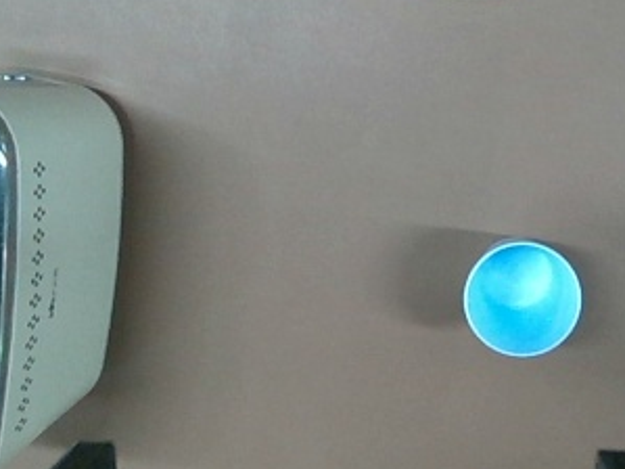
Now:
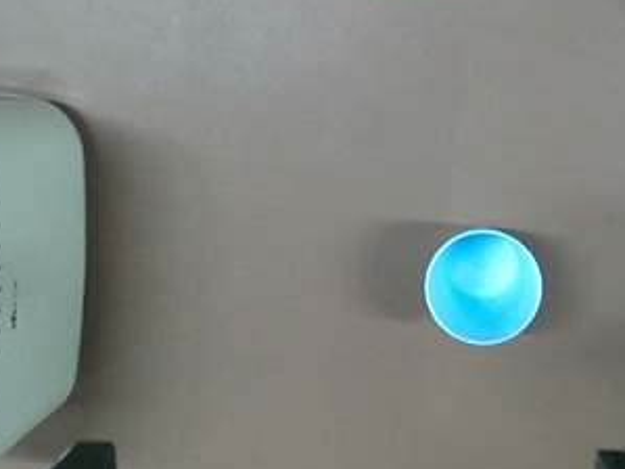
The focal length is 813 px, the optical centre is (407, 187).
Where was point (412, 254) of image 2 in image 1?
[449, 262]
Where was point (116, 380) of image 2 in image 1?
[141, 371]
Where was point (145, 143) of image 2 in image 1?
[184, 136]
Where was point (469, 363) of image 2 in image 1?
[502, 373]
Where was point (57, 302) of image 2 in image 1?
[91, 292]
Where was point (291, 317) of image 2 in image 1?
[322, 317]
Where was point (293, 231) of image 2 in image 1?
[329, 232]
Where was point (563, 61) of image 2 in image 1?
[609, 77]
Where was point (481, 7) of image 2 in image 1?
[530, 18]
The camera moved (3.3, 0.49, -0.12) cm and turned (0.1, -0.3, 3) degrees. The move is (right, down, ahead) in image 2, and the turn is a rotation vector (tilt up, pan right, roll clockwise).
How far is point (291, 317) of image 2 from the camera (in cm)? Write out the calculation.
In image 1: (322, 317)
Lens distortion: small
With the camera's turn undone = (322, 317) rotated by (-0.1, 0.3, -3) degrees = (333, 323)
Shift in x = 333 - 291 = 42 px
Pixels from centre = 333 - 407 = -74 px
Depth = (focal length * move right - pixels from centre * move ahead) / shift = (813 * 3.3 - (-74) * (-0.12)) / 42 = (2682.9 - 8.88) / 42 = 2674.02 / 42 = 63.7 cm
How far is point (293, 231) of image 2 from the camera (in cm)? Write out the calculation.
In image 1: (329, 232)
Lens distortion: small
With the camera's turn undone = (329, 232) rotated by (-0.1, 0.3, -3) degrees = (336, 237)
Shift in x = 336 - 293 = 43 px
Pixels from centre = 336 - 407 = -71 px
Depth = (focal length * move right - pixels from centre * move ahead) / shift = (813 * 3.3 - (-71) * (-0.12)) / 43 = (2682.9 - 8.52) / 43 = 2674.38 / 43 = 62.2 cm
